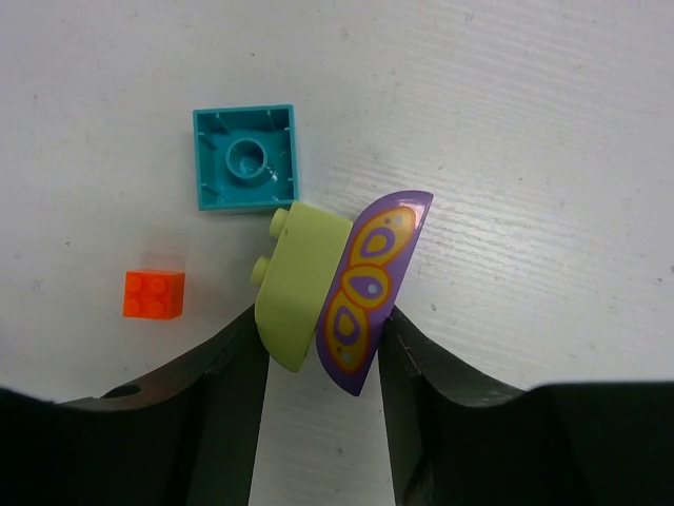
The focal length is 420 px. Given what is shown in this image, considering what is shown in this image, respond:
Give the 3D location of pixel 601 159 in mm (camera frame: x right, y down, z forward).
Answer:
(101, -37, 159)

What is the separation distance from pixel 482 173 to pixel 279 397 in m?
0.113

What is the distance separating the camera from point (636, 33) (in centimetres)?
15.9

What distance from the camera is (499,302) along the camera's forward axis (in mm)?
157

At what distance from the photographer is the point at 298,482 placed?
154mm

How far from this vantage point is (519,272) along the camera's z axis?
157mm

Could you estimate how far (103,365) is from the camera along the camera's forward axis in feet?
0.493

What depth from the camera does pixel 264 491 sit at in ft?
0.503

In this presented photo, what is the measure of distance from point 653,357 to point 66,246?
22.6 cm

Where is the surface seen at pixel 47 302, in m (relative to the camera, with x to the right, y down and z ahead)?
(-0.106, 0.017, 0.149)

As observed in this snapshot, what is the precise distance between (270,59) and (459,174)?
8.2 cm

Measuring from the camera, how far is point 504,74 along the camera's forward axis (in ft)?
0.515

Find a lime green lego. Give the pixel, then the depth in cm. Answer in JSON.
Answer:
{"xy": [300, 284], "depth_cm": 12.1}

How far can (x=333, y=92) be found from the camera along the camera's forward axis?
154 millimetres

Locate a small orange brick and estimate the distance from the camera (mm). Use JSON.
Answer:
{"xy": [154, 293], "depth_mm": 139}

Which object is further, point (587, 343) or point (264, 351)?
point (587, 343)

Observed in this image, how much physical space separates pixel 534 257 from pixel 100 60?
17.7cm

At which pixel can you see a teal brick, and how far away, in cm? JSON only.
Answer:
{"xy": [244, 158], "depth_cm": 14.2}

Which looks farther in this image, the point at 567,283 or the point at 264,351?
the point at 567,283
